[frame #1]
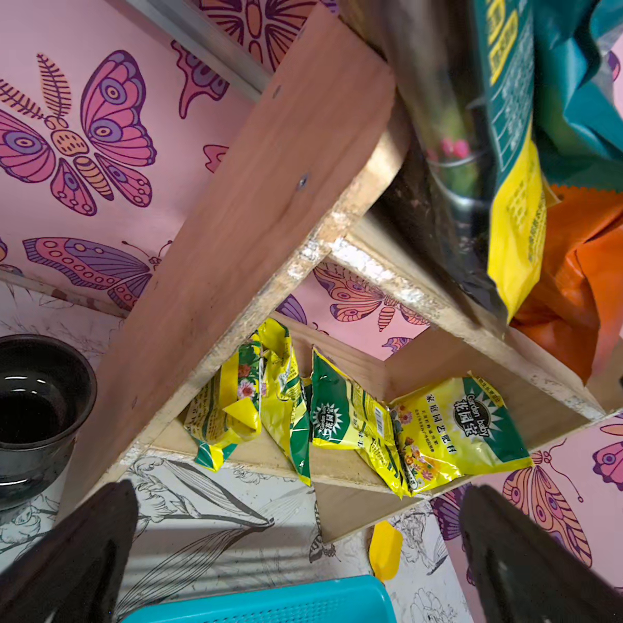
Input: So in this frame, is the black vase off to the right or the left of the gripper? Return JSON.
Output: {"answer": "left"}
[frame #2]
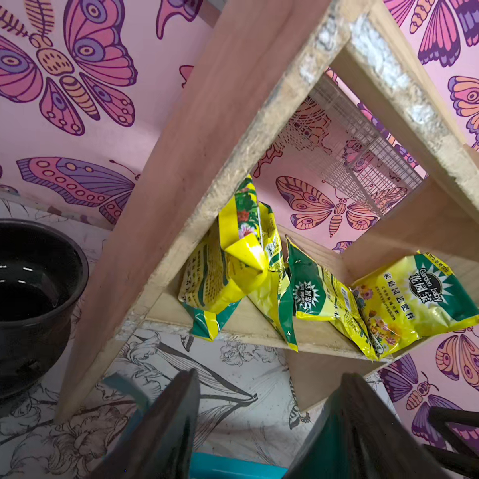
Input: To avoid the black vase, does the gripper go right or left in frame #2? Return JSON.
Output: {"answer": "right"}
